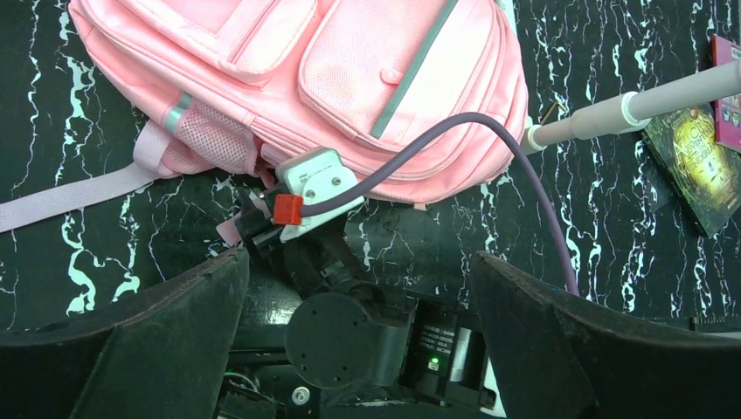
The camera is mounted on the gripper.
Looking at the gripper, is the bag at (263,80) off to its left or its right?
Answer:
left
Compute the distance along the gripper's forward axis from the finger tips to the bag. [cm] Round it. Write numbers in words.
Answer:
twenty-one centimetres
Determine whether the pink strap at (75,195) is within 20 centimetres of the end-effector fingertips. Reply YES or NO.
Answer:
NO
